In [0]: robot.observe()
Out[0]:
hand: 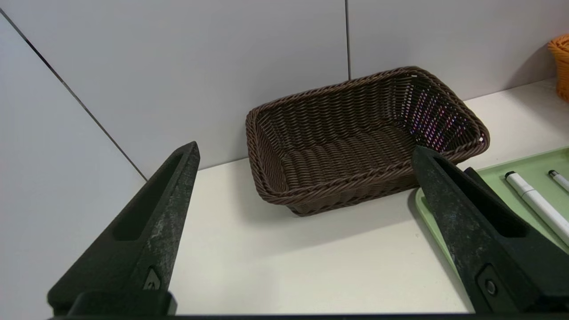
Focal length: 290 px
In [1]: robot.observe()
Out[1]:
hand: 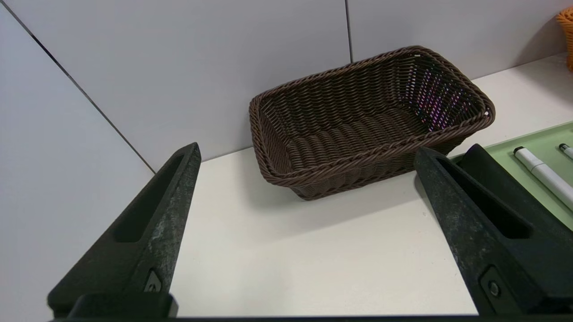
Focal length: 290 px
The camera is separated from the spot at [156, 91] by 45 centimetres.
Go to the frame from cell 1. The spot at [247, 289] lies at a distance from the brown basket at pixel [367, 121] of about 33 centimetres.
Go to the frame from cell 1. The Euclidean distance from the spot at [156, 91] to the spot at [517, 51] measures 61 centimetres.
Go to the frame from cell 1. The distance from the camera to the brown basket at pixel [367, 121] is 51 centimetres.
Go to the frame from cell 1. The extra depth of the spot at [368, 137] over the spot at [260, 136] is 7 centimetres.
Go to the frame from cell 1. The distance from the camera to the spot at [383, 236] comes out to 37 centimetres.
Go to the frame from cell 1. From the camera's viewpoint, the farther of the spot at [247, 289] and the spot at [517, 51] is the spot at [517, 51].
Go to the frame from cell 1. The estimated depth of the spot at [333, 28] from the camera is 42 centimetres.
